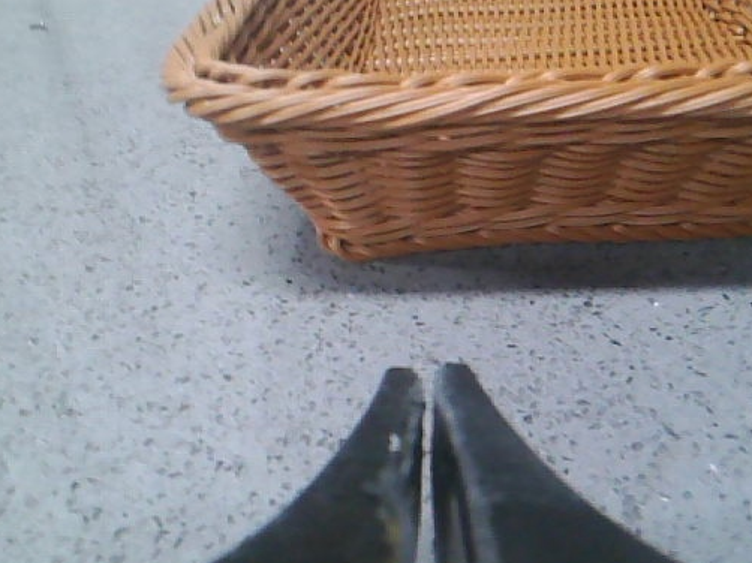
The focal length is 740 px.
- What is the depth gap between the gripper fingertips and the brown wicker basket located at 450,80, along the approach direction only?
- Estimated 0.082 meters.
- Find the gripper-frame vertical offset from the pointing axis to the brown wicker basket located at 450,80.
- You'd move 0.047 meters up.
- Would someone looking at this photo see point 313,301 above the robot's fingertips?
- Yes.
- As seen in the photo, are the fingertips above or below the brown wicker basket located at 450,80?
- The fingertips appear below the brown wicker basket located at 450,80 in the photo.
